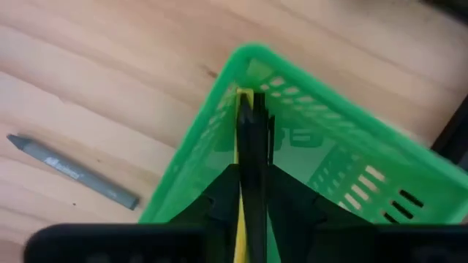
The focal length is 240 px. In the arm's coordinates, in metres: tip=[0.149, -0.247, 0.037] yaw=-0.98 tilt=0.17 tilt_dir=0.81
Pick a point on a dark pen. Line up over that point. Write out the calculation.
Dark pen: at (251, 139)
Where the gripper would land: (254, 173)
Gap right in the image ≈ -0.002 m
Gap up in the image ≈ 0.016 m
Image right, in the arm's axes = (cos(yaw), sin(yaw)) = (cos(-0.98), sin(-0.98)) = (0.557, -0.830)
Image up, in the arm's axes = (-sin(yaw), cos(yaw)) = (0.830, 0.557)
Move = gap right × image right + gap up × image up = -0.002 × (0.557, -0.830) + 0.016 × (0.830, 0.557) = (0.012, 0.011) m
Goal = tip + move = (0.149, -0.247) + (0.012, 0.011) = (0.161, -0.236) m
Distance to move = √(0.012² + 0.011²) = 0.016 m
Already lined up (within 0.02 m)? 0.016 < 0.02, so yes
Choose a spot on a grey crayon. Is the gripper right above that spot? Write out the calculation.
Grey crayon: at (72, 173)
Where the gripper would land: (254, 173)
Gap right in the image ≈ -0.116 m
Gap up in the image ≈ -0.016 m
Image right, in the arm's axes = (cos(yaw), sin(yaw)) = (cos(-0.98), sin(-0.98)) = (0.557, -0.830)
Image up, in the arm's axes = (-sin(yaw), cos(yaw)) = (0.830, 0.557)
Move = gap right × image right + gap up × image up = -0.116 × (0.557, -0.830) + (-0.016) × (0.830, 0.557) = (-0.078, 0.087) m
Goal = tip + move = (0.149, -0.247) + (-0.078, 0.087) = (0.071, -0.160) m
Distance to move = √((-0.078)² + 0.087²) = 0.117 m
Lined up (within 0.02 m)? 0.117 ≥ 0.02, so no
